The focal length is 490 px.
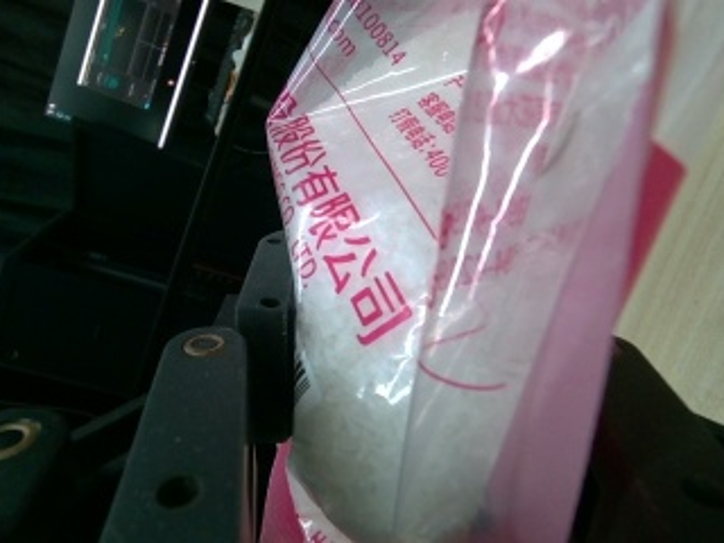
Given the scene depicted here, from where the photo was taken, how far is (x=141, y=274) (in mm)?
1504

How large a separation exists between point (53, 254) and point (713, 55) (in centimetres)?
161.4

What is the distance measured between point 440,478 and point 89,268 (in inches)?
62.77

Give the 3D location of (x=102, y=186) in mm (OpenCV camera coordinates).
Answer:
(-846, -277, 1562)

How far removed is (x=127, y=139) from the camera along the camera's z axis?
1522 mm

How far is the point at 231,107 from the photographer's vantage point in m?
1.109

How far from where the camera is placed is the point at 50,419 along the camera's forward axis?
0.195ft

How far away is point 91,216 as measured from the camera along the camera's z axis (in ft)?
5.196

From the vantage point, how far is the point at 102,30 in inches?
55.20

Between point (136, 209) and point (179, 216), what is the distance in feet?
0.463

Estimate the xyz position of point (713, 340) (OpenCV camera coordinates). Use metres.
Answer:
(0.121, 0.024, 0.173)

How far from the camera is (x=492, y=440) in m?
0.063

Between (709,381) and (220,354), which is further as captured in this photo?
(709,381)

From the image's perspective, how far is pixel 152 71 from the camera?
1.459 m

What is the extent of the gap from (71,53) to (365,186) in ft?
5.538

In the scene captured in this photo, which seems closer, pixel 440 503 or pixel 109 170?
pixel 440 503

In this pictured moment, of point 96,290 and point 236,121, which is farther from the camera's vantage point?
point 96,290
